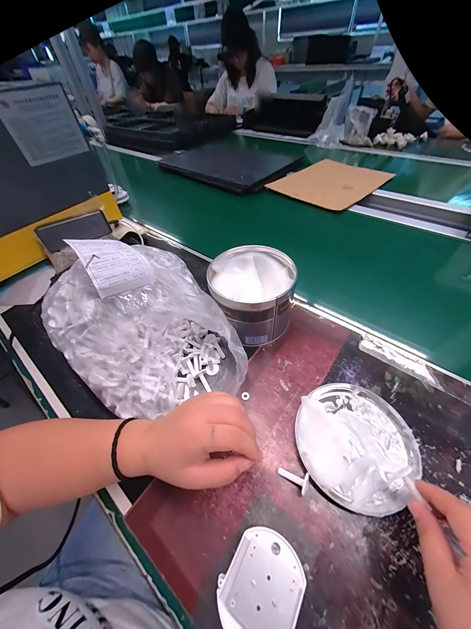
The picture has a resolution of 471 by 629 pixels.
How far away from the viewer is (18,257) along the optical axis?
1.588 feet

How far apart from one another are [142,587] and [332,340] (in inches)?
17.53

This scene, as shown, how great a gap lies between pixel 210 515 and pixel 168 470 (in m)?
0.082

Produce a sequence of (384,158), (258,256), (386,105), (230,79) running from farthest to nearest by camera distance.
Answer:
1. (230,79)
2. (384,158)
3. (386,105)
4. (258,256)

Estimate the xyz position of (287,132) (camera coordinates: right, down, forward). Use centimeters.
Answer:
(30.3, -105.6, 130.7)

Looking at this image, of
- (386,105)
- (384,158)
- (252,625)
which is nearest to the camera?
(252,625)

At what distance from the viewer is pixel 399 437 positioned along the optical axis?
0.265m

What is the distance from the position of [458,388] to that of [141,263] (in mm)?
458

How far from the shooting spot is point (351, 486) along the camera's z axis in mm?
236

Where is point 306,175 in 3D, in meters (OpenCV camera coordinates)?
(0.258, -0.506, 0.819)

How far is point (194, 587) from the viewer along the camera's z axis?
0.659ft

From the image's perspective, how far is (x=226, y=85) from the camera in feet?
5.022

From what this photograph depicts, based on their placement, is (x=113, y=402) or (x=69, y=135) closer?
(x=113, y=402)

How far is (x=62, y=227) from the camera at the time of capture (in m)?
0.466

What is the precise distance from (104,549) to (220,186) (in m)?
0.929

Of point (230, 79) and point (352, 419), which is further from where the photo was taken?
point (230, 79)

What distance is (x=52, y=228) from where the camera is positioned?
0.460m

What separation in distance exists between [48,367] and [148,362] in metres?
0.193

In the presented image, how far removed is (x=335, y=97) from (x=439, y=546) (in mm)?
1467

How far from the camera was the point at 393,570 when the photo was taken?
0.200m

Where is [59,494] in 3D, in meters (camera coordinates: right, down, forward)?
(-0.182, 0.187, 0.233)

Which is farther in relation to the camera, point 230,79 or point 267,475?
point 230,79

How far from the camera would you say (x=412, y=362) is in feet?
1.070
